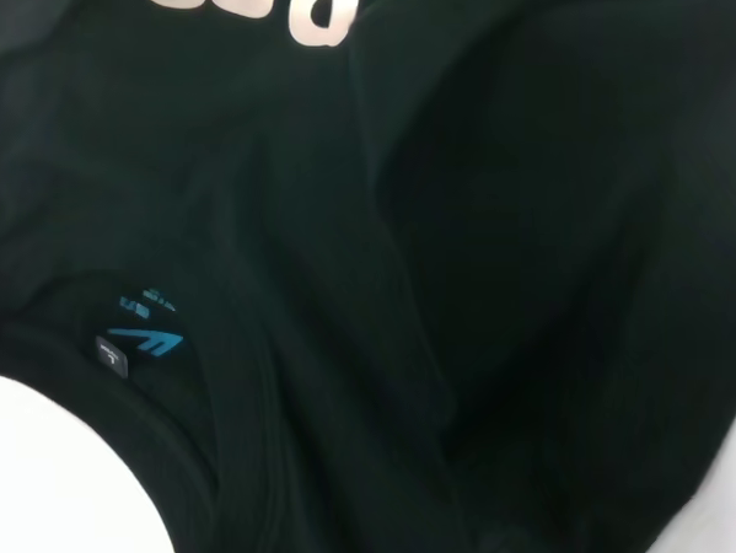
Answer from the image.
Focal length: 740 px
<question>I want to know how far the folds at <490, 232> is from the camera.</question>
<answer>Roughly 21.3 cm from the viewpoint.</answer>
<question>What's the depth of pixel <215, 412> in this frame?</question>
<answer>Its depth is about 27.2 cm.</answer>
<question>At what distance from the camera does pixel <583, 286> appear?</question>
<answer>21.6 cm from the camera.</answer>
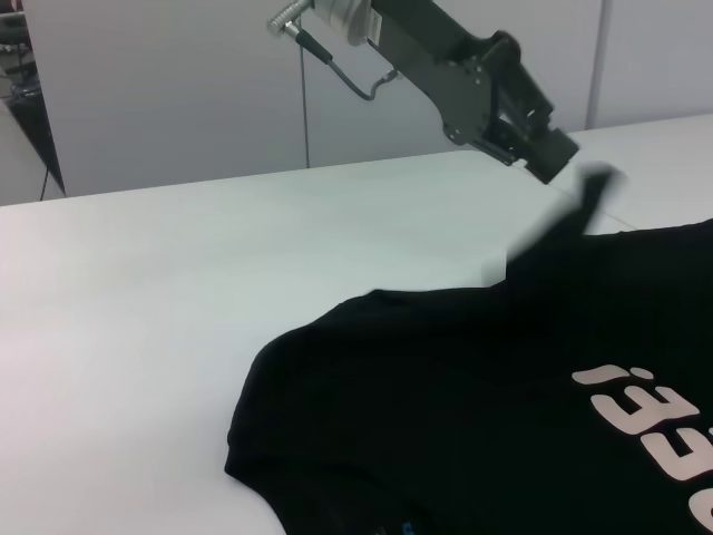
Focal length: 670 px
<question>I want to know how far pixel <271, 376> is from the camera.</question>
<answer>Roughly 41.7 cm from the viewpoint.</answer>
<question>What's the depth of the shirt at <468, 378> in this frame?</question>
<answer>Its depth is about 41.2 cm.</answer>
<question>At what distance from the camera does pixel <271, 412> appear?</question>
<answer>38.7 cm from the camera.</answer>
